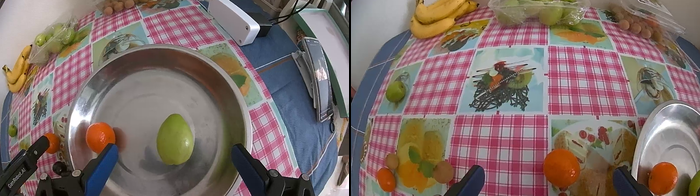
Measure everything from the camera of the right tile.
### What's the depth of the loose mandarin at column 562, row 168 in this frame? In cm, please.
13 cm.

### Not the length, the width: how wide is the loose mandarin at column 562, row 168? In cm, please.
4 cm.

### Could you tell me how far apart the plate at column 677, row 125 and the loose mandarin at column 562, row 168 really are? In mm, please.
203 mm.

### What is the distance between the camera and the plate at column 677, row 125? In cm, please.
18 cm.

